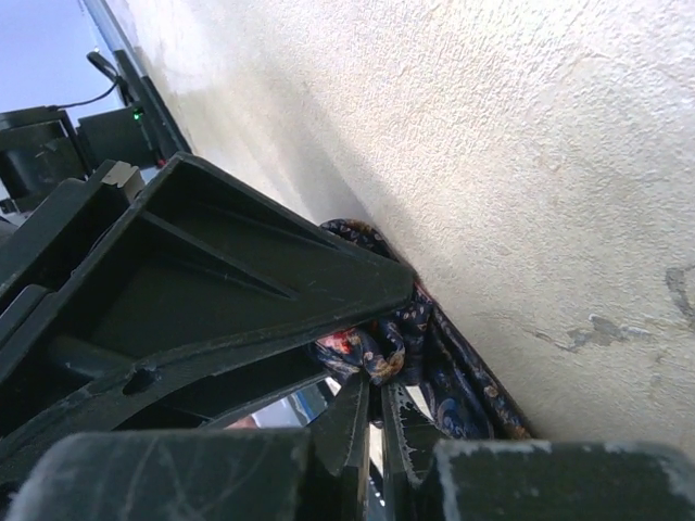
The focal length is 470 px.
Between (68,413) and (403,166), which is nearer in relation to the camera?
(68,413)

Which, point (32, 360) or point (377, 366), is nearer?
point (32, 360)

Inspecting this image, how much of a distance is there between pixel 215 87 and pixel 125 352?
196 millimetres

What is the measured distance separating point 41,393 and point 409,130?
0.357ft

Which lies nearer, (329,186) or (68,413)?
(68,413)

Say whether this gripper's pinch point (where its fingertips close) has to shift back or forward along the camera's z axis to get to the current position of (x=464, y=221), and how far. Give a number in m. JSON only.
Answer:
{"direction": "back", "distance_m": 0.029}

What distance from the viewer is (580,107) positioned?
0.076 m

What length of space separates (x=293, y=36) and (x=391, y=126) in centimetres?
5.9

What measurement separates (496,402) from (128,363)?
96 millimetres

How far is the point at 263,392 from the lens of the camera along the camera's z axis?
0.543 ft

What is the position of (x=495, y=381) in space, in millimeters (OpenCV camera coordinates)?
(43, 35, 132)

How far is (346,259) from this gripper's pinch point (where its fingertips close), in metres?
0.039

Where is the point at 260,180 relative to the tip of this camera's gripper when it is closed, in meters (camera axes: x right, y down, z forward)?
(-0.057, -0.082, 0.123)

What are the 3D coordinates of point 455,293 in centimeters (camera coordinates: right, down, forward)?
(3.1, 0.9, 13.3)

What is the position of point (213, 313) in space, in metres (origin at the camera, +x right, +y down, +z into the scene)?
(-0.036, 0.014, 0.131)

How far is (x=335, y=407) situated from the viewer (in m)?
0.105

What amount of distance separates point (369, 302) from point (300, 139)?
0.276 feet

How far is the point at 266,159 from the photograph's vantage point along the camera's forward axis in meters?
0.242

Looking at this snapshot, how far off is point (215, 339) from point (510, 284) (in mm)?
76

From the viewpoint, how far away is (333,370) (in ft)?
0.518

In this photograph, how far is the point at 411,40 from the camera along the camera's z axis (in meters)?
0.108

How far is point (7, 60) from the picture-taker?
66.8 centimetres

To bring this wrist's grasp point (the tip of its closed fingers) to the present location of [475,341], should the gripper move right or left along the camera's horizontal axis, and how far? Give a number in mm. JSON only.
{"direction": "right", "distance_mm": 28}

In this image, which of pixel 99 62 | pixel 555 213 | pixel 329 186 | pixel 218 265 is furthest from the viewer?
pixel 99 62

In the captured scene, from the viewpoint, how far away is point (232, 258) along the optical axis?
13.3 cm

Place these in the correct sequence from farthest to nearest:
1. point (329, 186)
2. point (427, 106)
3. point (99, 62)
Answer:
point (99, 62) > point (329, 186) > point (427, 106)

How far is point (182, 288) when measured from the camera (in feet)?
0.437
